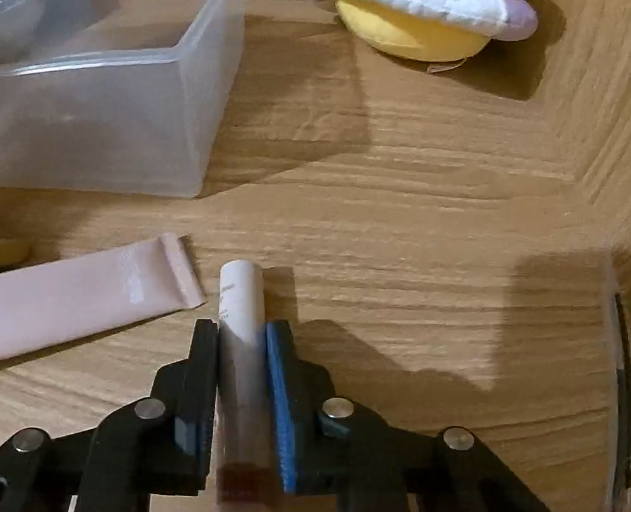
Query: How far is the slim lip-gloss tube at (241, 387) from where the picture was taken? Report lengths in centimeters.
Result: 10.6
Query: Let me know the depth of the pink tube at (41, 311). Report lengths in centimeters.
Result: 11.3
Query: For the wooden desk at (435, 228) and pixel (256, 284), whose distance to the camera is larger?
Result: wooden desk at (435, 228)
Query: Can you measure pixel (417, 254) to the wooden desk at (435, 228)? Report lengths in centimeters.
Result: 1.8
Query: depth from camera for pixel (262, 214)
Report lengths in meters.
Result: 0.163
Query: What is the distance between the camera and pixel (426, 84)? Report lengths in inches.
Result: 9.4
